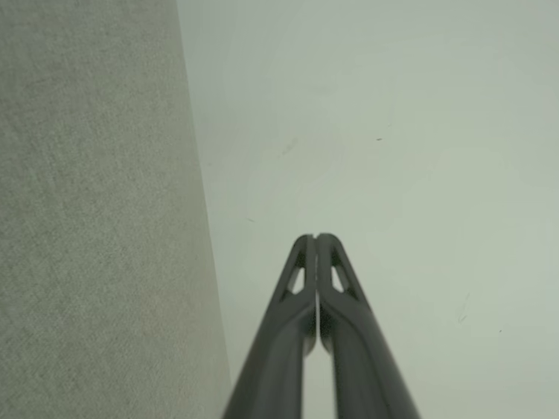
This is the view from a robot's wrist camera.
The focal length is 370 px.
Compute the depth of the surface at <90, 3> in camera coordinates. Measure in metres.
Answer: 0.192 m
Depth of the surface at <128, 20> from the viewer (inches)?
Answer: 9.1 in
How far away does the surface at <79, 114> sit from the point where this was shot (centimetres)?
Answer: 18.5 cm
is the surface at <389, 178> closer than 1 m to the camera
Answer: Yes
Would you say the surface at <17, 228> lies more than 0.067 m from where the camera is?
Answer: Yes
